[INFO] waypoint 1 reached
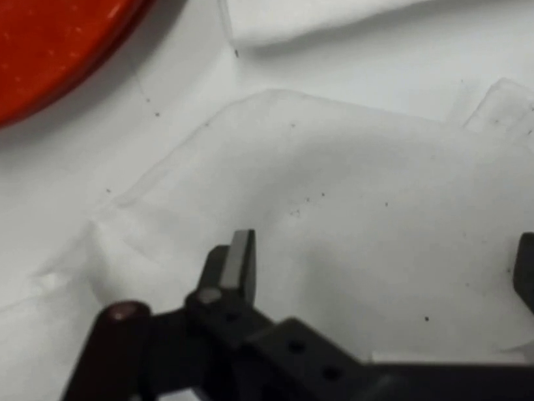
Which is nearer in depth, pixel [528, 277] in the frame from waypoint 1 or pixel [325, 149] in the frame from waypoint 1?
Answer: Pixel [528, 277] in the frame from waypoint 1
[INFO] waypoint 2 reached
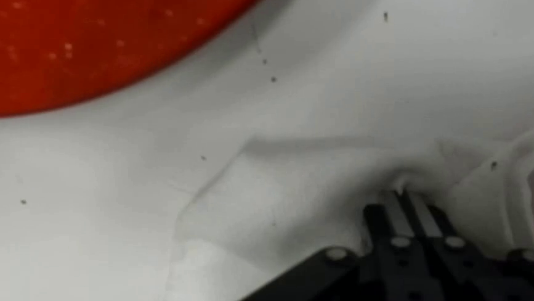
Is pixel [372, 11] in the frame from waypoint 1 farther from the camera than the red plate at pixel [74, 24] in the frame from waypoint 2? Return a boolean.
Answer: True
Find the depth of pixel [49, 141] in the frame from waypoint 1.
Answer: 20.6 cm
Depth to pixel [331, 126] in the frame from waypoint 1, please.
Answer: 18.7 cm
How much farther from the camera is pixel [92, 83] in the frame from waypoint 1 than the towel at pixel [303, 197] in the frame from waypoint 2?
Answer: 3.4 cm
